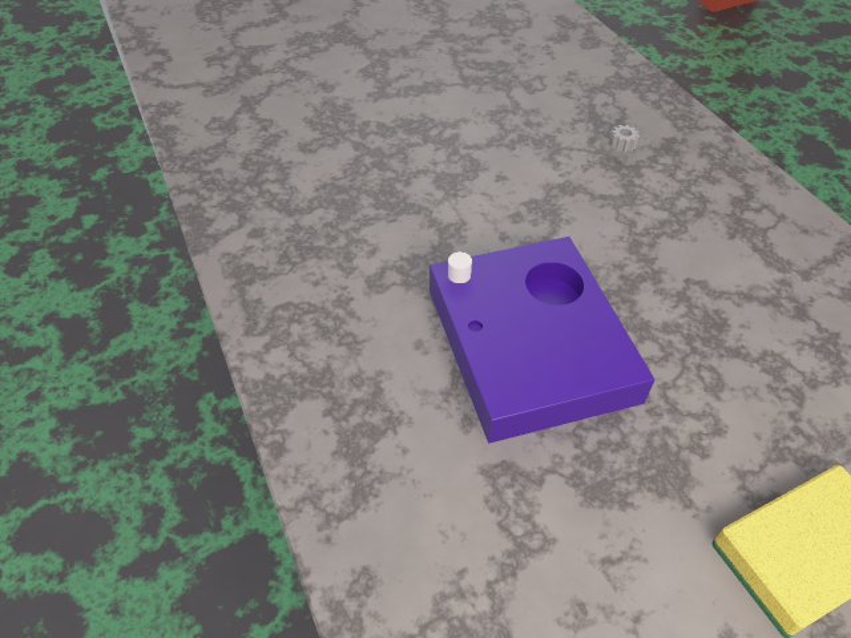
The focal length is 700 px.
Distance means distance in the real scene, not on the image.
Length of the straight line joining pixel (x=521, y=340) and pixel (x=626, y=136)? 0.322 m
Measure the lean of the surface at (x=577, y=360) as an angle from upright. 90°
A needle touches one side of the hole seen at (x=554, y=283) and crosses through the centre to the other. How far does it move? 0.047 m
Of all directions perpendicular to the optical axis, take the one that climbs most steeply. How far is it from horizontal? 39°
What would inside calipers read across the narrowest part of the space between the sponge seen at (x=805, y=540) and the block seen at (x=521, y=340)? 0.106 m
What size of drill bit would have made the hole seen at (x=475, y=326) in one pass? 0.011 m
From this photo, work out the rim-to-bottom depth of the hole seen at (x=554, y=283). 0.020 m
